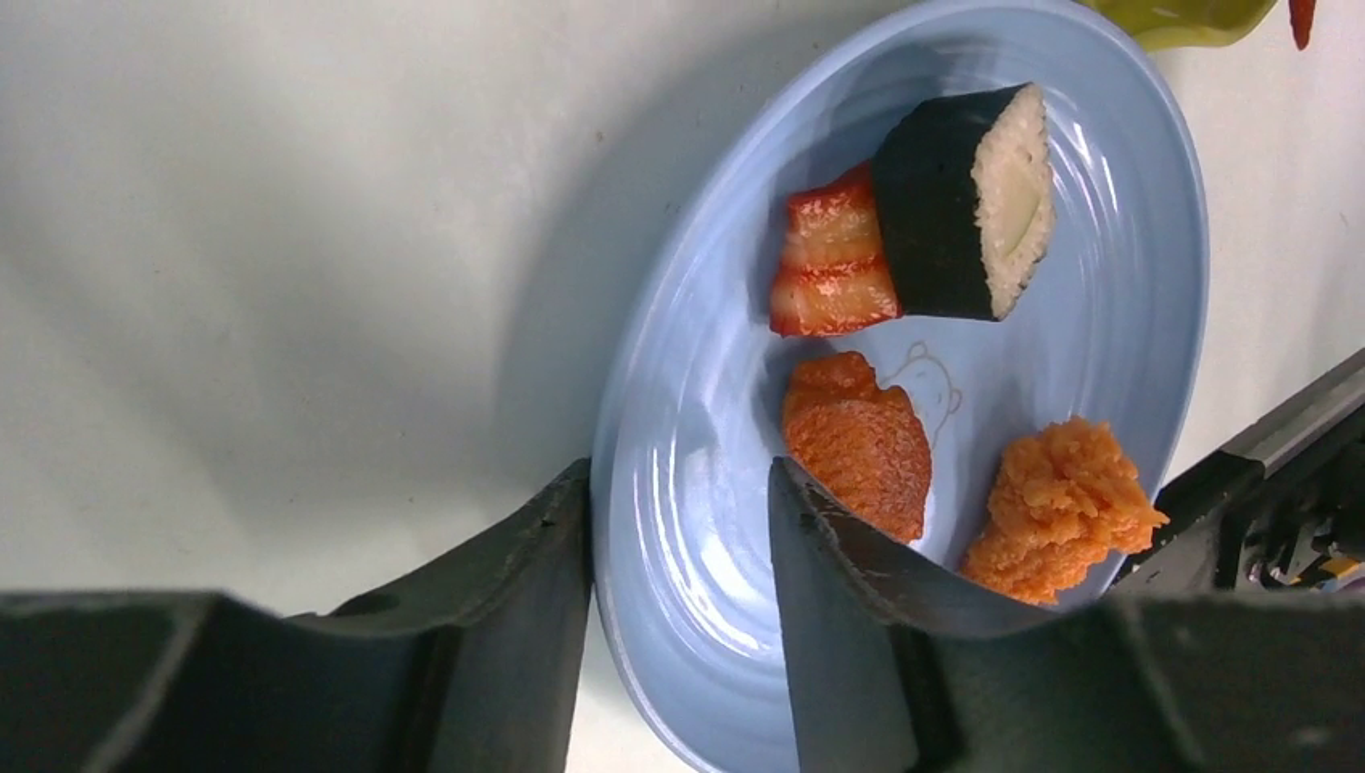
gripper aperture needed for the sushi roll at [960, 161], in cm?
About 3.7 cm across.
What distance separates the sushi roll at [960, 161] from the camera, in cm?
About 12.8 cm from the camera.
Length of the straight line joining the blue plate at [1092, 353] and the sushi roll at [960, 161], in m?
About 0.117 m, straight-line.
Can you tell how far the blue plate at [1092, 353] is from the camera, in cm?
It's about 21.3 cm away.
